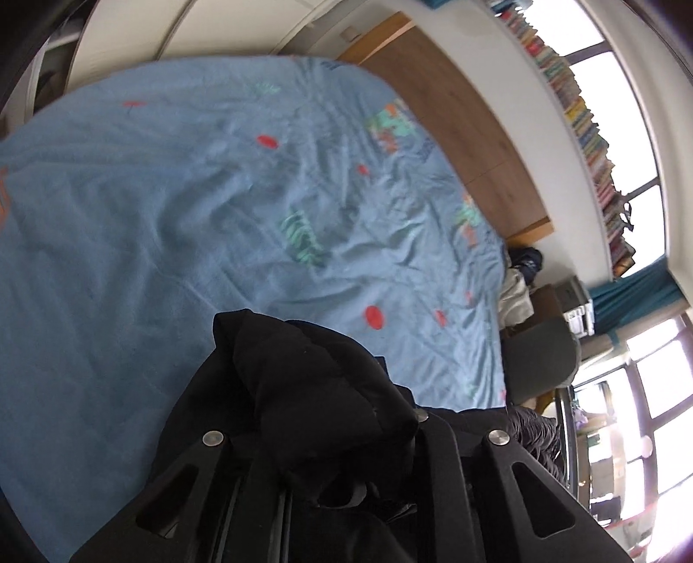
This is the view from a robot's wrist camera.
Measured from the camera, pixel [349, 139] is 26 in away.
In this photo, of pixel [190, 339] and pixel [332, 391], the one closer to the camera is pixel [332, 391].
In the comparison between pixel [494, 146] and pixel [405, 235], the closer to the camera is pixel [405, 235].
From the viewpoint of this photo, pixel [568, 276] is 59 in away.
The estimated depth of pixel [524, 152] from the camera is 43 in.
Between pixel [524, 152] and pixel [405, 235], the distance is 45 in.
